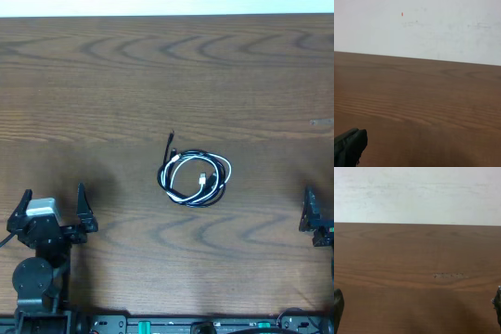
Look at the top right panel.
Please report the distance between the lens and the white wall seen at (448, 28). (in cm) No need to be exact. 54 cm
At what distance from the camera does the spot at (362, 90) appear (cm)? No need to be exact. 44 cm
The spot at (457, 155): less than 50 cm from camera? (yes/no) yes
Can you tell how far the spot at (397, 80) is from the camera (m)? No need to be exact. 0.48 m
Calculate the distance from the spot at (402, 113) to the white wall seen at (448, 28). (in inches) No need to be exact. 14 in
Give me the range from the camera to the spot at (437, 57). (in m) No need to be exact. 0.61 m
